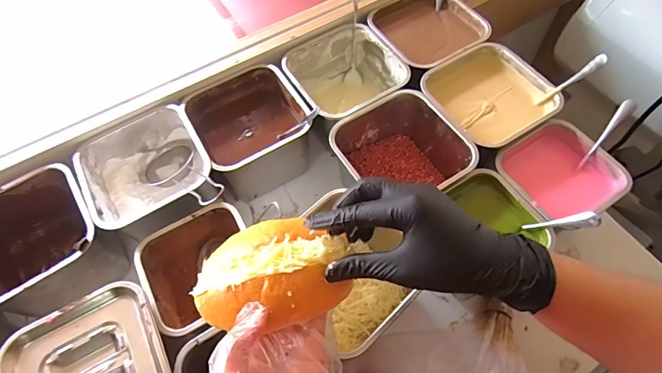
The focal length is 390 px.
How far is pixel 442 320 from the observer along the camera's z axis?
0.466 m

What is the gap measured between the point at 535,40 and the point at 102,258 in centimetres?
101.5

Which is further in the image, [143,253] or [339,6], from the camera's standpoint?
[339,6]

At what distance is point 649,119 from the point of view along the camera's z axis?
2.082 feet

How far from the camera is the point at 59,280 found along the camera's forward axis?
413 mm

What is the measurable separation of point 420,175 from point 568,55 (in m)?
0.420

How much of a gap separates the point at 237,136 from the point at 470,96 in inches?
12.08

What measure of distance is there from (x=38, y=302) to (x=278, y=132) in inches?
13.03

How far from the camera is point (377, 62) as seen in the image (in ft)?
1.836

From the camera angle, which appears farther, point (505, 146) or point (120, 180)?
point (120, 180)

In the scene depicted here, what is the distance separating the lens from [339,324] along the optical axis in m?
0.459

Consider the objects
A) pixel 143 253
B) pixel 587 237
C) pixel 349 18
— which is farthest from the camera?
pixel 349 18

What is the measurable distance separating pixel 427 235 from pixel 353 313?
236mm

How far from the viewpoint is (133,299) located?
37.9cm

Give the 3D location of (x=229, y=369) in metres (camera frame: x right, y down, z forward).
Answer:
(-0.069, 0.125, 0.268)

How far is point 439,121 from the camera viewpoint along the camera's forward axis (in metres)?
0.477

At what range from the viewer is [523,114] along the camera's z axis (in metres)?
0.500

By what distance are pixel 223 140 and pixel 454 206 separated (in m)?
0.332

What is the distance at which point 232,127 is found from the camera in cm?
51.9

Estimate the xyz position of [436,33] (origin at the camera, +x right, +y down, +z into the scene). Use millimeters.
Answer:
(152, -220, 566)

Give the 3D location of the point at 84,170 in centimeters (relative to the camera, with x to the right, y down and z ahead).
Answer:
(-28.8, -1.9, 46.0)

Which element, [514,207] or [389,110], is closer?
[514,207]

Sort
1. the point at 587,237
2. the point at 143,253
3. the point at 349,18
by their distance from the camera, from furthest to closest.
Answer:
the point at 349,18, the point at 587,237, the point at 143,253
